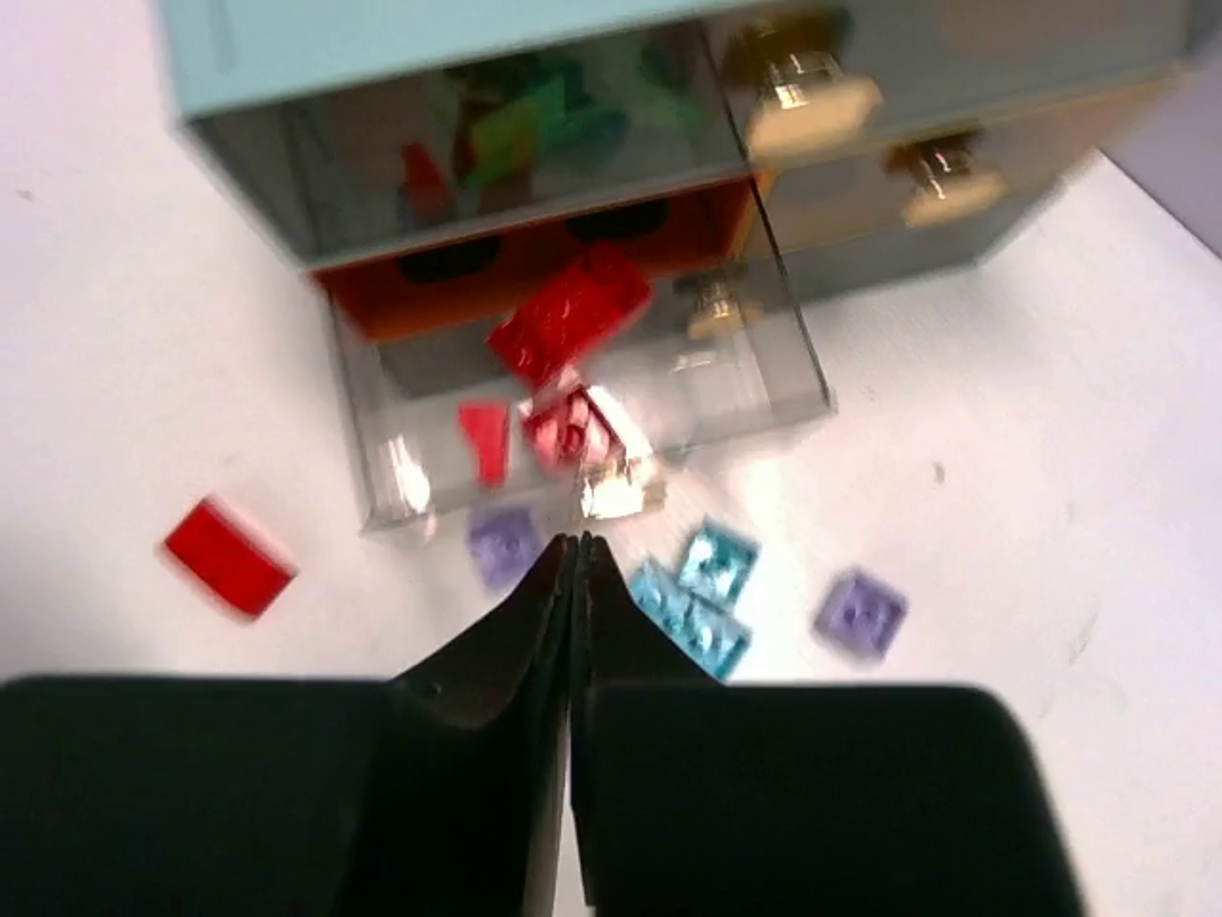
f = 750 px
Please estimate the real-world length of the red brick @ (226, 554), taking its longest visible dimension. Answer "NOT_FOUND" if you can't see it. 0.057 m
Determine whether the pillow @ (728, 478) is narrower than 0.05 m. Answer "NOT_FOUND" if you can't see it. NOT_FOUND
